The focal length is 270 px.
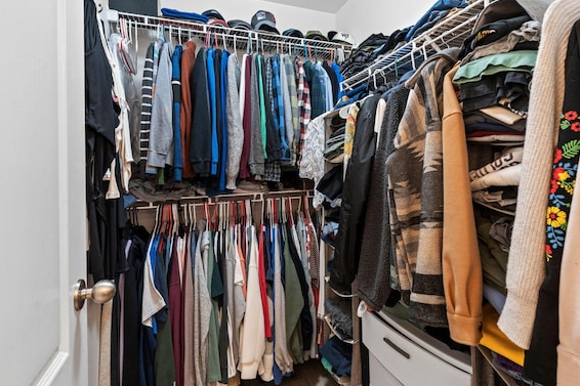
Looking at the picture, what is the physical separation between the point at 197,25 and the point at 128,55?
507mm

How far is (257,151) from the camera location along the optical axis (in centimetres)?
160

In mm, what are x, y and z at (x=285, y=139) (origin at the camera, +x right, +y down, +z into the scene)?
(-24, -328, 1666)

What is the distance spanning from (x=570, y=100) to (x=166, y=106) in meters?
1.52

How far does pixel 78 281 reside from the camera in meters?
0.60

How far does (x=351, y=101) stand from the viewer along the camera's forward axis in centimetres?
140

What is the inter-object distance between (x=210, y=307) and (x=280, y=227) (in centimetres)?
61

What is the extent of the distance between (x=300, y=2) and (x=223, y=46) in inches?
33.8

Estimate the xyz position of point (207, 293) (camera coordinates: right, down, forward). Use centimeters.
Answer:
(-45, 56, 156)

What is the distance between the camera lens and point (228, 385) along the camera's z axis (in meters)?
1.64

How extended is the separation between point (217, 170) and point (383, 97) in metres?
0.98

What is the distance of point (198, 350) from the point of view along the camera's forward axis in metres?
1.54

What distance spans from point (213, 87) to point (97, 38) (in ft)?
2.23

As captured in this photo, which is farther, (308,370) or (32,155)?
(308,370)

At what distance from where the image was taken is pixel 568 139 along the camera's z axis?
0.41 m

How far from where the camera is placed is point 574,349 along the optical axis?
1.24ft

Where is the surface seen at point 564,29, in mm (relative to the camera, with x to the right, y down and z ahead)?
(463, -277, 434)

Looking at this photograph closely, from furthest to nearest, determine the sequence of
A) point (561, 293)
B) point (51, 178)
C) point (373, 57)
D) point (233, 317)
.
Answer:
1. point (233, 317)
2. point (373, 57)
3. point (51, 178)
4. point (561, 293)

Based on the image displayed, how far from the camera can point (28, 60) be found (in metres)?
0.41

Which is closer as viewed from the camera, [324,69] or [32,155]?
[32,155]

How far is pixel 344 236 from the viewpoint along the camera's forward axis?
1016 millimetres

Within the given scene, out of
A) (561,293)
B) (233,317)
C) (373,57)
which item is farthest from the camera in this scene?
(233,317)

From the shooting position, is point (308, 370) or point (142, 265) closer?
point (142, 265)
